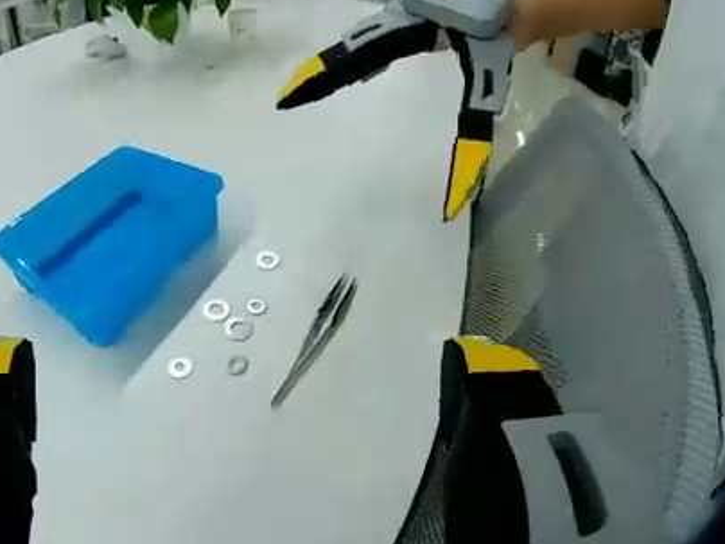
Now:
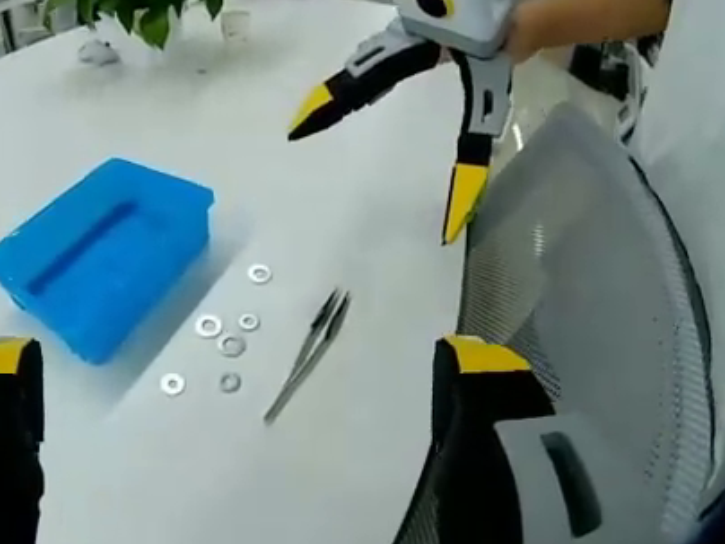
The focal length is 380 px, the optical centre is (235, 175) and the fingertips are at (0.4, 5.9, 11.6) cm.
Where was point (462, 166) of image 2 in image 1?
[463, 141]
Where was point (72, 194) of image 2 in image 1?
[82, 180]
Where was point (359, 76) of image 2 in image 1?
[354, 50]
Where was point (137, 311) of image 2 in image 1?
[144, 295]
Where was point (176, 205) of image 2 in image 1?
[185, 191]
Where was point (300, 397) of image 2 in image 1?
[307, 381]
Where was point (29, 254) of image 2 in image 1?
[37, 237]
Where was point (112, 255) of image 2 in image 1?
[119, 241]
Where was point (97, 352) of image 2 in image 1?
[104, 335]
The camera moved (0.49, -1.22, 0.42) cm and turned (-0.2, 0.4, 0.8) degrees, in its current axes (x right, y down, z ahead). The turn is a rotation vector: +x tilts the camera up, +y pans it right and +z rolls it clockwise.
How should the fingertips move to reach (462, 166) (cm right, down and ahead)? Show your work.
Same point in image 1: (463, 141)
Lens distortion: too large to triangulate
Estimated depth ≈ 21.2 cm
Right of the camera ≈ 14.5 cm
Down from the camera ≈ -0.6 cm
From the fingertips = (right, down, depth) - fingertips = (14.5, -0.6, 21.2) - (0.4, 5.9, 11.6) = (14.1, -6.5, 9.6) cm
Would the fingertips close on that exact spot? no
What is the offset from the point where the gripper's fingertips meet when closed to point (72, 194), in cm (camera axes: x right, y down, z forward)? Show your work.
Same point in image 1: (82, 180)
Lens distortion: too large to triangulate
Estimated depth ≈ 32.0 cm
Right of the camera ≈ -14.7 cm
Down from the camera ≈ 1.8 cm
From the fingertips = (right, down, depth) - fingertips = (-14.7, 1.8, 32.0) - (0.4, 5.9, 11.6) = (-15.1, -4.1, 20.4) cm
Would the fingertips close on that exact spot? no
